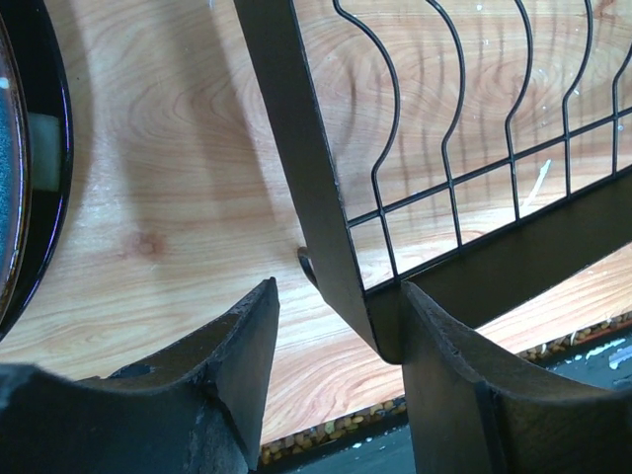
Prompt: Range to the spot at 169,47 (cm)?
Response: 15.9

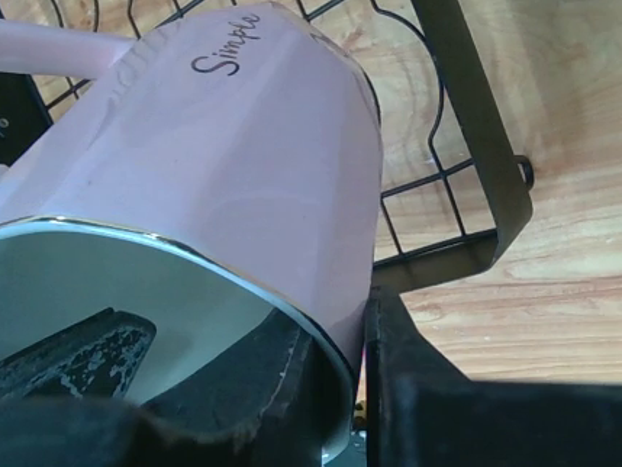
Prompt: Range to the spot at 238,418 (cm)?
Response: 7.0

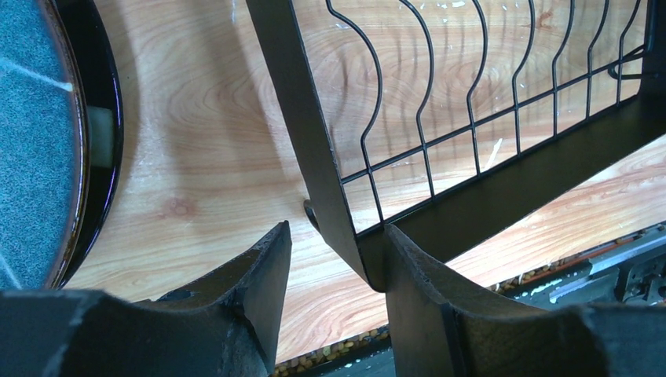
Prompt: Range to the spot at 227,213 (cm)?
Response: 18.0

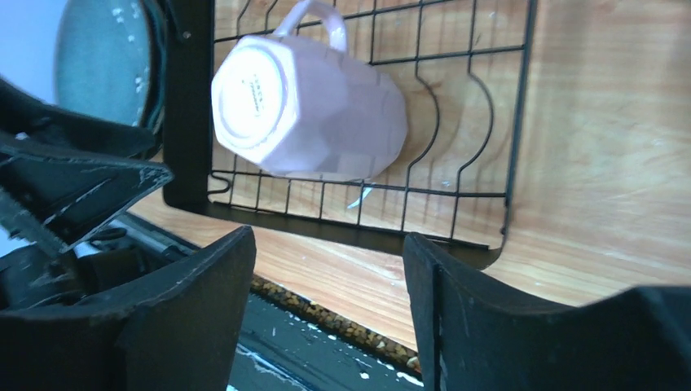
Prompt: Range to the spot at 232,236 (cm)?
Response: 12.9

